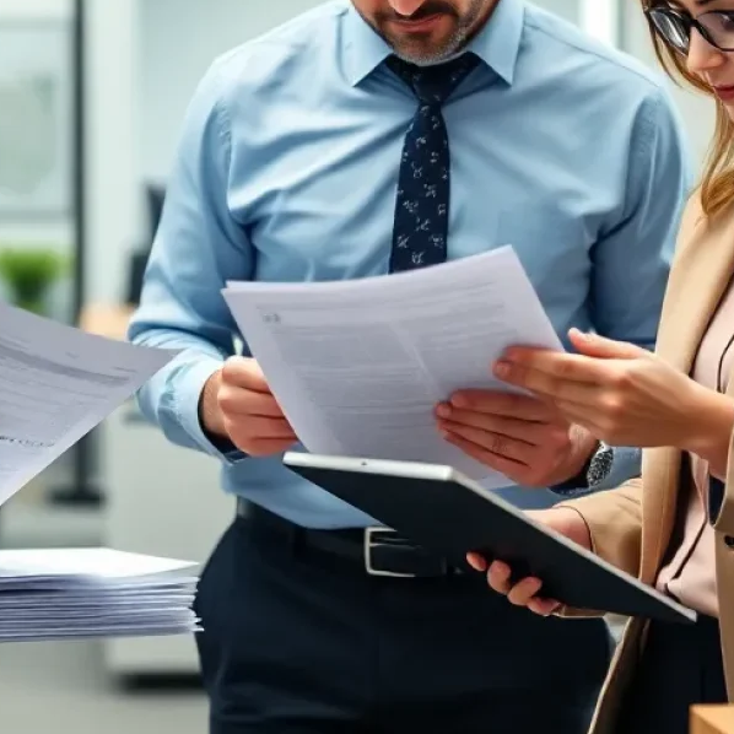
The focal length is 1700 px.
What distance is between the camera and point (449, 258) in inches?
67.5

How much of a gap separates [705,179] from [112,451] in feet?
9.90

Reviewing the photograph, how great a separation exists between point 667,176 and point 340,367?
53cm

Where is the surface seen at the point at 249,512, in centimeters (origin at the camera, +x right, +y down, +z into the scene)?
(-12, 15, 177)

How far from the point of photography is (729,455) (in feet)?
4.20

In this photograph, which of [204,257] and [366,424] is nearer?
[366,424]

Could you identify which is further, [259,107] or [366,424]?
[259,107]

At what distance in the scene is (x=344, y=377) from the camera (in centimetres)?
139

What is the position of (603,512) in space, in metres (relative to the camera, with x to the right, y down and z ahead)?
(0.22, 0.13, 1.59)

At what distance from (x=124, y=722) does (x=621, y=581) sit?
128 inches

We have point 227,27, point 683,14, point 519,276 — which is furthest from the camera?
point 227,27

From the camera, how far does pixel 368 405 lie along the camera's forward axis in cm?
143

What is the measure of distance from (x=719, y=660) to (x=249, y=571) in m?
0.51

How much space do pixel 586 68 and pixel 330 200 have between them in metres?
0.30

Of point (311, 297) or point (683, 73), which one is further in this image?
point (683, 73)

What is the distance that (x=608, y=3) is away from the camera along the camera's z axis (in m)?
6.54

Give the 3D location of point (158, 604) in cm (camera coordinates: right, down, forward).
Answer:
(-19, 21, 154)

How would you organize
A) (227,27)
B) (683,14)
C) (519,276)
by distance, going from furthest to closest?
(227,27) → (683,14) → (519,276)

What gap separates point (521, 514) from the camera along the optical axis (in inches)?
48.9

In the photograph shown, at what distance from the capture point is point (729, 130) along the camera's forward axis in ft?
5.19

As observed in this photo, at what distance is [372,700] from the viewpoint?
5.45 ft

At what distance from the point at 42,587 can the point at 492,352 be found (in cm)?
47

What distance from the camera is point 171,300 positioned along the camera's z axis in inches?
71.8
